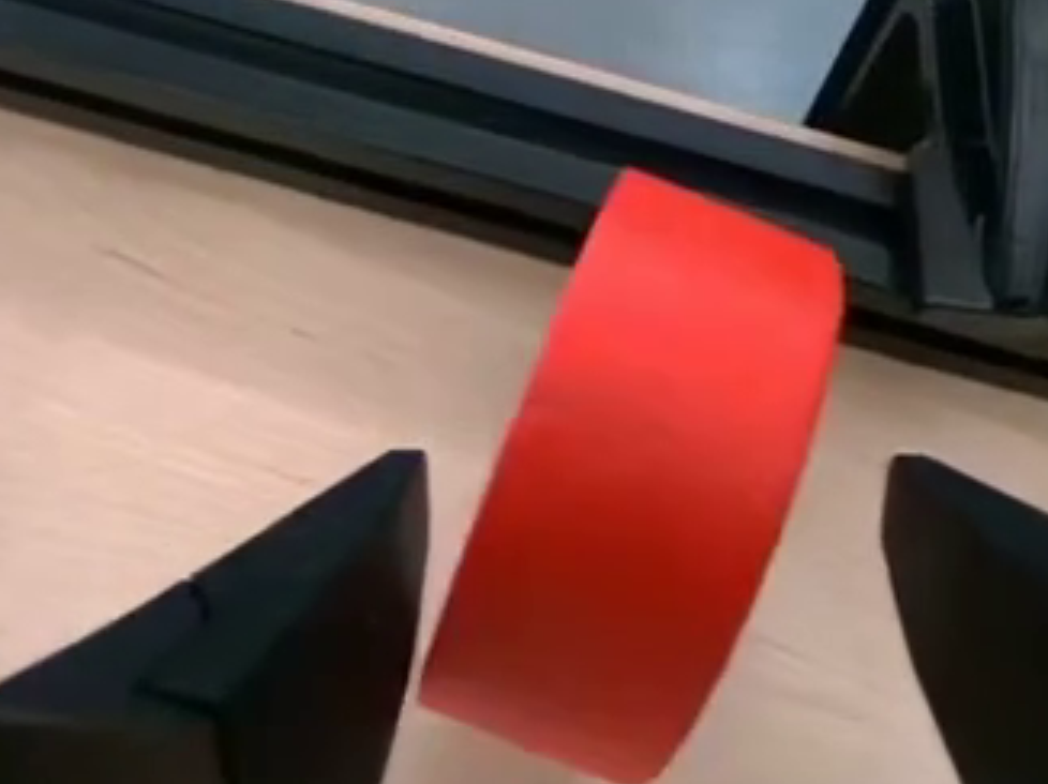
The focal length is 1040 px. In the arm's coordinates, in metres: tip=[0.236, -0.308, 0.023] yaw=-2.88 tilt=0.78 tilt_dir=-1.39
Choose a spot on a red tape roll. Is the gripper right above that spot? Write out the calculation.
Red tape roll: at (641, 480)
Going straight down, the gripper lands at: (670, 502)
Offset right in the image: about -0.006 m
Offset up in the image: about -0.004 m
Image right, in the arm's axes = (cos(yaw), sin(yaw)) = (cos(-2.88), sin(-2.88)) = (-0.966, -0.259)
Image up, in the arm's axes = (-sin(yaw), cos(yaw)) = (0.259, -0.966)
Move = offset right * image right + offset up * image up = -0.006 * (-0.966, -0.259) + (-0.004) * (0.259, -0.966) = (0.005, 0.005) m
New position = tip + move = (0.236, -0.308) + (0.005, 0.005) = (0.241, -0.303) m
Length of the move = sqrt(0.005^2 + 0.005^2) = 0.007 m
Lined up (within 0.02 m)? 0.007 < 0.02, so yes
